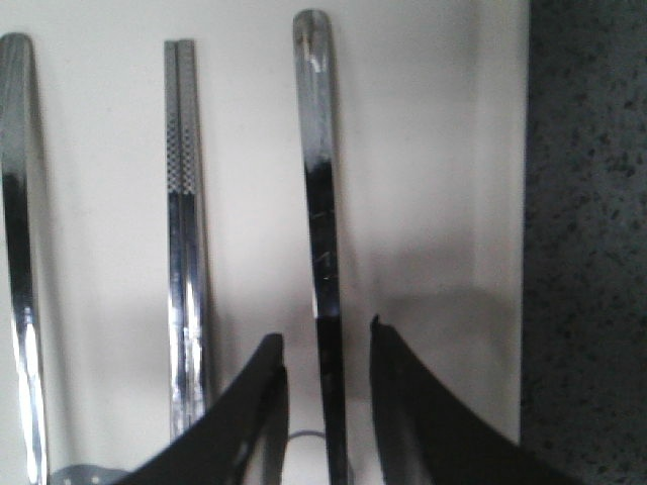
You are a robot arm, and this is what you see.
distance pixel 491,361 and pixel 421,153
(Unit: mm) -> 57 millimeters
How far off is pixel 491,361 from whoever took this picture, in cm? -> 13 centimeters
